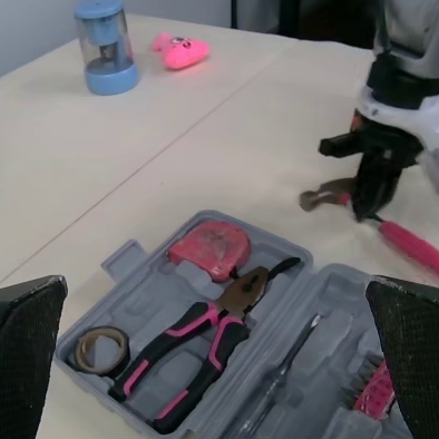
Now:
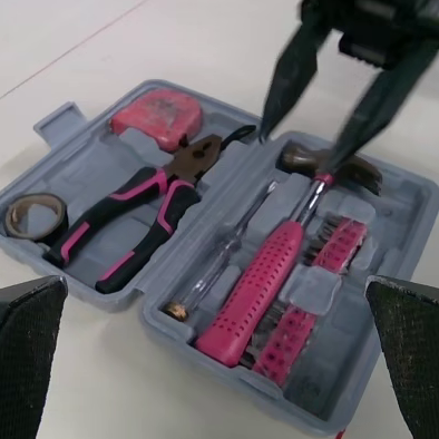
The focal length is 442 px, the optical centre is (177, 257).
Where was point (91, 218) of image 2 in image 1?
[150, 355]
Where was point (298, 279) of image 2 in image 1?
[339, 422]
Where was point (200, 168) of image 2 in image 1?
[248, 303]
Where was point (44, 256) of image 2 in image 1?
[108, 392]
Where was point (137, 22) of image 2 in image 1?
[192, 145]
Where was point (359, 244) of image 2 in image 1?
hidden
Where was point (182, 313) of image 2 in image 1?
out of view
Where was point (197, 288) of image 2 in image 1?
[245, 428]
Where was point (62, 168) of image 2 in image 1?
[125, 300]
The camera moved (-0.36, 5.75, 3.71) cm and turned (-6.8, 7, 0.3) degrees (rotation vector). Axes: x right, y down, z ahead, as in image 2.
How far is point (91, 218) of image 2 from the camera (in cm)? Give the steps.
Match in image 1: (150, 355)
Lens distortion: small
Without the rotation = (150, 355) rotated by (6.8, -7, -0.3) degrees = (96, 302)
Shift in y = 302 - 218 = 84 px
Pixels from centre = 302 - 257 = 45 px
Depth = (focal length * move down - pixels from centre * move ahead) / shift = (442 * 5.75 - 45 * 3.71) / 84 = (2541.5 - 166.95) / 84 = 2374.55 / 84 = 28.3 cm
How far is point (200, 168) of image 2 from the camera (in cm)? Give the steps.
Match in image 1: (248, 303)
Lens distortion: small
Without the rotation = (248, 303) rotated by (6.8, -7, -0.3) degrees = (193, 250)
Shift in y = 250 - 168 = 82 px
Pixels from centre = 250 - 257 = -7 px
Depth = (focal length * move down - pixels from centre * move ahead) / shift = (442 * 5.75 - (-7) * 3.71) / 82 = (2541.5 - (-25.97)) / 82 = 2567.47 / 82 = 31.3 cm
